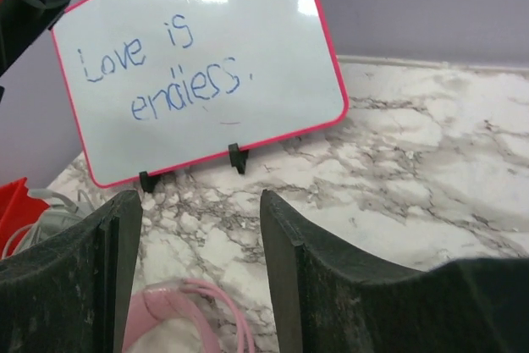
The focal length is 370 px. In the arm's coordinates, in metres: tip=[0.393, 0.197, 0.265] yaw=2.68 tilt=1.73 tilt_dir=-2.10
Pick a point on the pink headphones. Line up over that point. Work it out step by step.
Pink headphones: at (161, 302)
Spot straight below the gripper: below the picture
Error right in the picture ≈ -0.156 m
Error up in the picture ≈ 0.092 m
Picture right, in the arm's axes = (cos(yaw), sin(yaw)) = (cos(2.68), sin(2.68)) = (-0.895, 0.445)
Picture up, in the arm's axes = (-sin(yaw), cos(yaw)) = (-0.445, -0.895)
Move = error right · picture right + error up · picture up = -0.156 · (-0.895, 0.445) + 0.092 · (-0.445, -0.895) = (0.099, -0.152) m
Target = tip + move = (0.393, 0.197) + (0.099, -0.152) = (0.492, 0.045) m
Distance to move = √(0.099² + (-0.152)²) = 0.181 m
Lined up to begin with (within 0.02 m)? 0.181 ≥ 0.02, so no
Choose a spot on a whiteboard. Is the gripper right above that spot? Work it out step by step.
Whiteboard: at (195, 52)
Spot straight below the gripper: below the picture
Error right in the picture ≈ -0.064 m
Error up in the picture ≈ 0.379 m
Picture right, in the arm's axes = (cos(yaw), sin(yaw)) = (cos(2.68), sin(2.68)) = (-0.895, 0.445)
Picture up, in the arm's axes = (-sin(yaw), cos(yaw)) = (-0.445, -0.895)
Move = error right · picture right + error up · picture up = -0.064 · (-0.895, 0.445) + 0.379 · (-0.445, -0.895) = (-0.111, -0.368) m
Target = tip + move = (0.393, 0.197) + (-0.111, -0.368) = (0.282, -0.171) m
Distance to move = √((-0.111)² + (-0.368)²) = 0.384 m
Lined up (within 0.02 m)? 0.384 ≥ 0.02, so no
